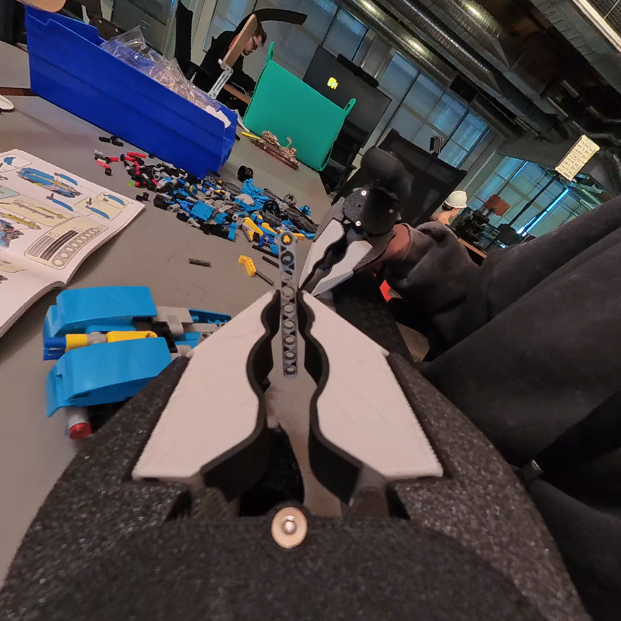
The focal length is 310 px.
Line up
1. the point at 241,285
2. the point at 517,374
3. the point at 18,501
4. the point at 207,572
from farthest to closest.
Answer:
the point at 241,285 → the point at 517,374 → the point at 18,501 → the point at 207,572

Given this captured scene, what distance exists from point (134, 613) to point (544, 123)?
23.162 feet

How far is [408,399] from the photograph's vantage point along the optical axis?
8.1 centimetres

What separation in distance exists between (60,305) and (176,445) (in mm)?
130

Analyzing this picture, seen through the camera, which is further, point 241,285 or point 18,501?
point 241,285

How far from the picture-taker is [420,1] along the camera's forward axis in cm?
457.7

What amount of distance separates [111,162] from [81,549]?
49.6 cm

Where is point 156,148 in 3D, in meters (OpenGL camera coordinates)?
(-0.254, 0.265, -0.516)

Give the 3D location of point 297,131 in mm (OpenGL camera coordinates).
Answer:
(-60, 770, -1390)

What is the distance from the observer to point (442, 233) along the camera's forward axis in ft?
1.546

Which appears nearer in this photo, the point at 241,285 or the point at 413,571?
the point at 413,571

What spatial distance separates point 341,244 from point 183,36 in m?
3.288

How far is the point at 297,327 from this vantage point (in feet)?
0.428

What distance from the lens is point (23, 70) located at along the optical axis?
51.4cm

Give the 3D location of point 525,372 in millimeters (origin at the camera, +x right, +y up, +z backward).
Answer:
(186, -54, -281)

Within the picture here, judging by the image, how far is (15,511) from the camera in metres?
0.119

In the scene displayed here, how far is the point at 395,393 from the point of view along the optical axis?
0.082 metres

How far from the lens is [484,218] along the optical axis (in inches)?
148.42

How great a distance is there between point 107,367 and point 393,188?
33.7 centimetres

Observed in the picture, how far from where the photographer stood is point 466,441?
0.071 meters

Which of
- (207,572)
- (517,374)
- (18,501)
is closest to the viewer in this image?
(207,572)

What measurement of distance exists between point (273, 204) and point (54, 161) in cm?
31.9
